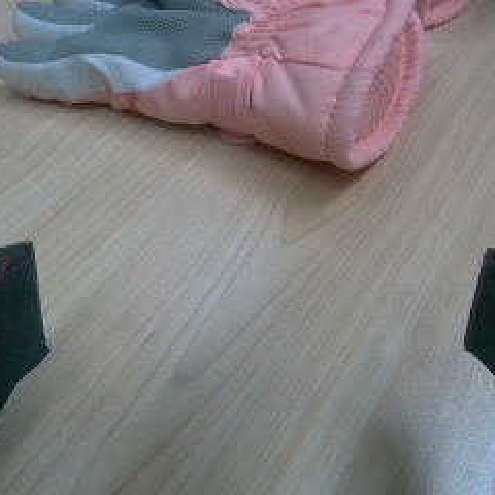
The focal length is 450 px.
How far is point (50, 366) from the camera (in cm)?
12.6
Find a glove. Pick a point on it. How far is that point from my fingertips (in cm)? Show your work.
Where the fingertips would meet: pixel (253, 273), depth ≈ 11.2 cm
Glove: pixel (293, 71), depth ≈ 15.4 cm
Forward = object depth - fingertip depth = 15.4 - 11.2 = 4.2 cm
Right of the fingertips ≈ 1.8 cm
Down from the fingertips ≈ -6.7 cm
Total distance = sqrt(forward^2 + right^2 + down^2) = sqrt(4.2^2 + 1.8^2 + (-6.7)^2) = 8.1 cm
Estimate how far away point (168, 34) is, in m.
0.184
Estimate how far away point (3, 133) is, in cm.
20.5
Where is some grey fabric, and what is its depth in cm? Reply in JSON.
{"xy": [168, 34], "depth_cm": 18.4}
